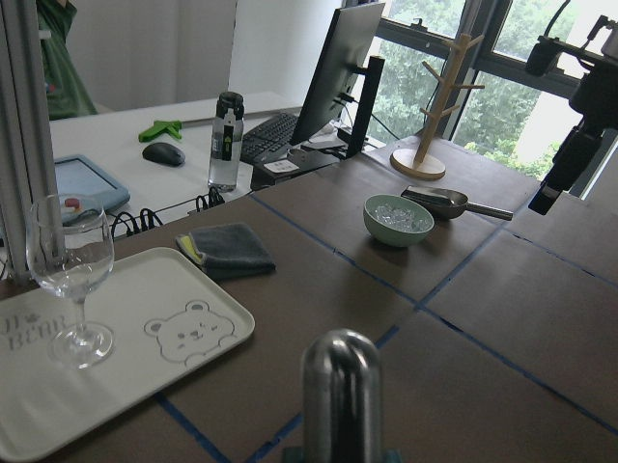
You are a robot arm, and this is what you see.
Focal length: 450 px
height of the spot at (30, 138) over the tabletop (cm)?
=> 14.1 cm
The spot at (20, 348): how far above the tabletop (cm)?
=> 0.0 cm
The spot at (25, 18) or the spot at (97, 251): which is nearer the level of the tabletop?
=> the spot at (97, 251)
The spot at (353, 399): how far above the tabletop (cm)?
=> 34.0 cm
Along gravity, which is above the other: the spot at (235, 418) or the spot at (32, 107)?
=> the spot at (32, 107)
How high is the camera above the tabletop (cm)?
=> 44.4 cm
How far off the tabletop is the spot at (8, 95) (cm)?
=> 19.5 cm
